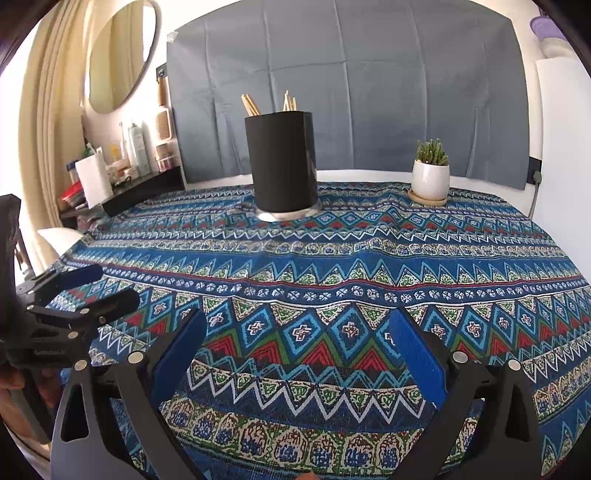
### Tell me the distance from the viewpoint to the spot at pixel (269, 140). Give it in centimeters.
approximately 29.3 cm

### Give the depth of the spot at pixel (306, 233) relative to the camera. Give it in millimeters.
approximately 297 mm

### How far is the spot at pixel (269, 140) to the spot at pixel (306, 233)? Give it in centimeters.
approximately 14.1 cm

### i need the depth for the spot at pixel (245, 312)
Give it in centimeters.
approximately 18.6 cm

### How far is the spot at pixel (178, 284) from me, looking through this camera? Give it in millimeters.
approximately 226 mm

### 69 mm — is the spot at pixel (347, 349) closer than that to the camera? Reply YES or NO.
NO

